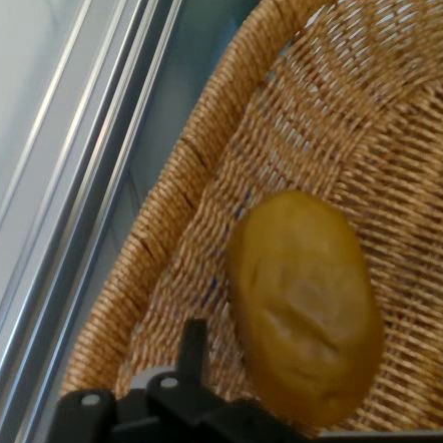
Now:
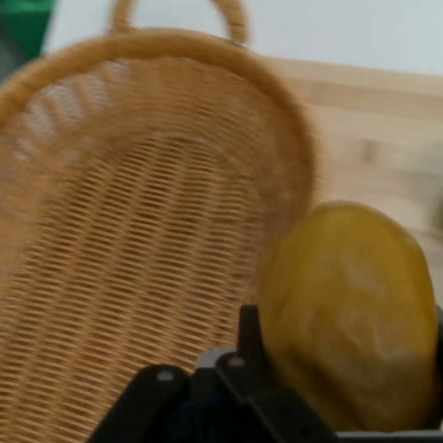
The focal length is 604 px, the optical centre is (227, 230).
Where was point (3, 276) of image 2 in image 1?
hidden
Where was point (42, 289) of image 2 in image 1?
hidden
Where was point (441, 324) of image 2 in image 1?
out of view
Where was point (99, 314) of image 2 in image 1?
[437, 373]
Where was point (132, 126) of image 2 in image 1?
out of view
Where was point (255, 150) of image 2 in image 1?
out of view
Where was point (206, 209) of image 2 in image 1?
out of view
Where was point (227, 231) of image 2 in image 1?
out of view
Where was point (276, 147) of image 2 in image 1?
out of view
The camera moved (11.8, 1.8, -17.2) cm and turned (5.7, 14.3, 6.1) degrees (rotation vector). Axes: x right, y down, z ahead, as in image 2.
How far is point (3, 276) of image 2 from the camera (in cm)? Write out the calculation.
Same point in image 1: hidden, so can't triangulate
Depth by eye ≈ 44.1 cm
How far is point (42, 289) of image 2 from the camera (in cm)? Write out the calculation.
Same point in image 1: hidden, so can't triangulate
Depth by eye ≈ 43.9 cm
